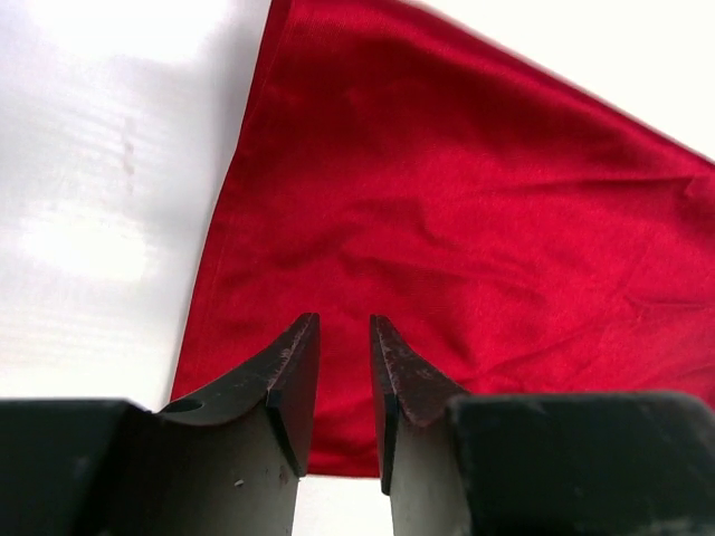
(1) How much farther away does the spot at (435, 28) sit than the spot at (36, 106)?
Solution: about 2.7 cm
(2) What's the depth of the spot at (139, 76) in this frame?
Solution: about 15.3 cm
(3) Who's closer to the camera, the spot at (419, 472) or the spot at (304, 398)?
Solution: the spot at (419, 472)
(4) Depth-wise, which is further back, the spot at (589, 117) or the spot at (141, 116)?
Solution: the spot at (589, 117)
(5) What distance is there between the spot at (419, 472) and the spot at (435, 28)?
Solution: about 17.5 cm
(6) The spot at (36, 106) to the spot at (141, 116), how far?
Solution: about 3.3 cm
